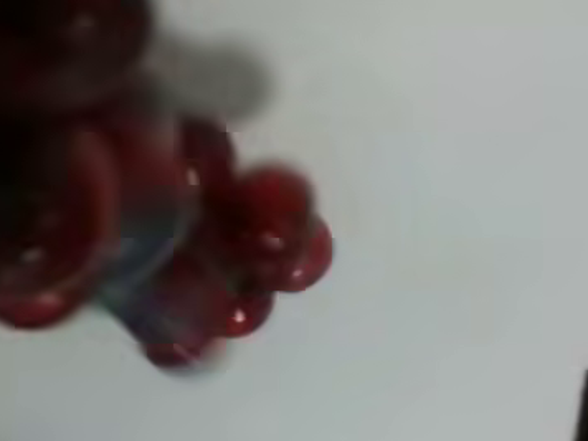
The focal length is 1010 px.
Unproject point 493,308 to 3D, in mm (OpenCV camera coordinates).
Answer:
(46, 20, 240)

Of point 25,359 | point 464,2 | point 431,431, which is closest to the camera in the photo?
point 464,2

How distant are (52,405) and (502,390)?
11.2 cm

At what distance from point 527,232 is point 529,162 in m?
0.019

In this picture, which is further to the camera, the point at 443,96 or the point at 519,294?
the point at 519,294

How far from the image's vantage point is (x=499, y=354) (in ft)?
0.820

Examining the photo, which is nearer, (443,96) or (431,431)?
(443,96)

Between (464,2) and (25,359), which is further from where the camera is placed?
(25,359)

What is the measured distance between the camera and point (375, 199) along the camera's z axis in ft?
0.706

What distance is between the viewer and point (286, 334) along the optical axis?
0.773 ft

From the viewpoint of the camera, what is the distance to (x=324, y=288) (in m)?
0.229

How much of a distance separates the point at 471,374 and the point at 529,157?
6.4cm

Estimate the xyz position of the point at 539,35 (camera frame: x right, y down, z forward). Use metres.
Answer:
(0.046, -0.035, 0.197)

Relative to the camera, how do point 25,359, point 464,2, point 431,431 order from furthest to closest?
point 431,431
point 25,359
point 464,2

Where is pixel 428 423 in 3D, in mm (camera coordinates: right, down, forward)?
(34, 52, 262)

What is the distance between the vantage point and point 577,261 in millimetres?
235

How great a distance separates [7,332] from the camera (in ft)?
0.734

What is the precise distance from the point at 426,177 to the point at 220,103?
0.048 meters

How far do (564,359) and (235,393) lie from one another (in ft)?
0.266

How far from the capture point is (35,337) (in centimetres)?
22.6

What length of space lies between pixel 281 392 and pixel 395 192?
2.48 inches

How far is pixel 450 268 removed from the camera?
0.756 ft

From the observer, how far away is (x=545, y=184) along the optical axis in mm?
219
